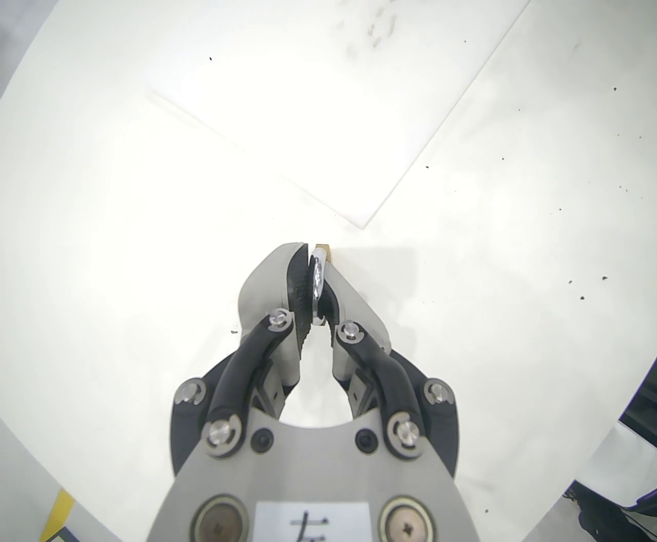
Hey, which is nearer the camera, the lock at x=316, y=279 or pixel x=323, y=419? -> the lock at x=316, y=279
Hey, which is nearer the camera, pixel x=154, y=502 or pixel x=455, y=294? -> pixel x=455, y=294
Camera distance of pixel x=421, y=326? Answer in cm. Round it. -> ~16 centimetres
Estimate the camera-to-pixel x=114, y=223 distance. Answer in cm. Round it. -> ~18 centimetres
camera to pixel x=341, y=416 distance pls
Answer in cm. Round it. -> ~17 centimetres
